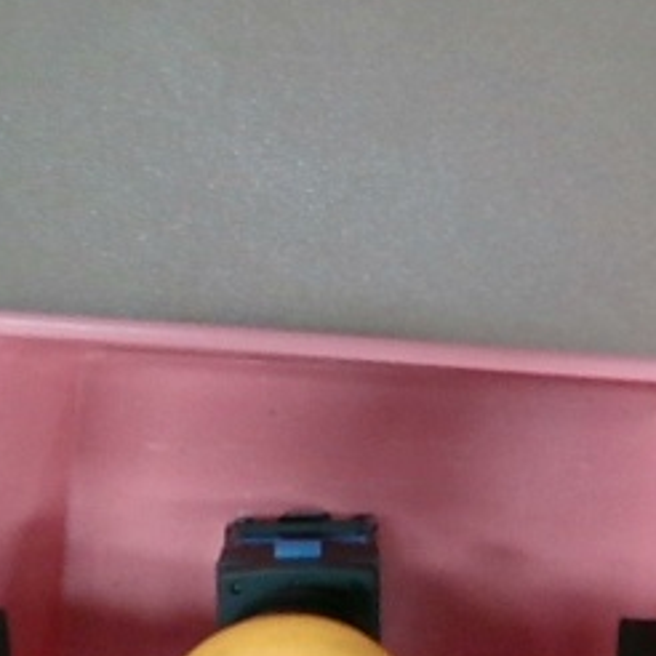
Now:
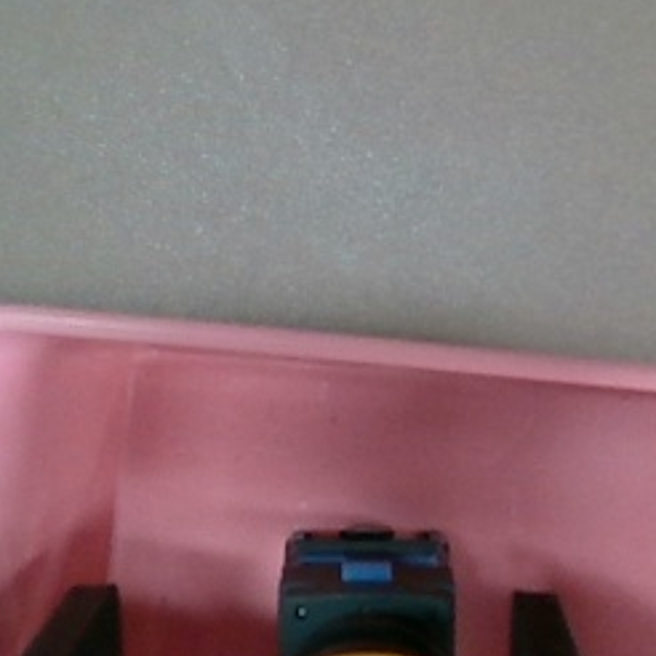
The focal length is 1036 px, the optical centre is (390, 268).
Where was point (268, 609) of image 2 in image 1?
[209, 587]
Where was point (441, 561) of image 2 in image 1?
[369, 539]
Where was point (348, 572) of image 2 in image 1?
[280, 550]
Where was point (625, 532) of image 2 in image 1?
[546, 510]
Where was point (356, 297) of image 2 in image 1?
[290, 297]
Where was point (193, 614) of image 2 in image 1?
[144, 597]
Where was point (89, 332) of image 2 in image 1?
[29, 332]
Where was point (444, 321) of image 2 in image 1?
[373, 317]
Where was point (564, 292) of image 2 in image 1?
[484, 287]
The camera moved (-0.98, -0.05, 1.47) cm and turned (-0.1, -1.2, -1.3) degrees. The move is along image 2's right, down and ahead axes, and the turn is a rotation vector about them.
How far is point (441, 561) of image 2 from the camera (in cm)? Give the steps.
In image 1: (369, 539)
Lens distortion: small
Without the rotation = (369, 539) rotated by (0.1, 1.2, 1.3) degrees = (385, 537)
Parallax in x = 385 - 441 = -56 px
Pixels from centre = 385 - 390 = -5 px
Depth = (focal length * move right - pixels from centre * move ahead) / parallax = (1036 * (-0.98) - (-5) * 1.47) / (-56) = (-1015.28 - (-7.35)) / (-56) = -1007.93 / (-56) = 18.0 cm
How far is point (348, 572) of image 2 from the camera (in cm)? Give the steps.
In image 1: (280, 550)
Lens distortion: small
Without the rotation = (280, 550) rotated by (0.1, 1.2, 1.3) degrees = (296, 545)
Parallax in x = 296 - 348 = -52 px
Pixels from centre = 296 - 390 = -94 px
Depth = (focal length * move right - pixels from centre * move ahead) / parallax = (1036 * (-0.98) - (-94) * 1.47) / (-52) = (-1015.28 - (-138.18)) / (-52) = -877.1 / (-52) = 16.9 cm
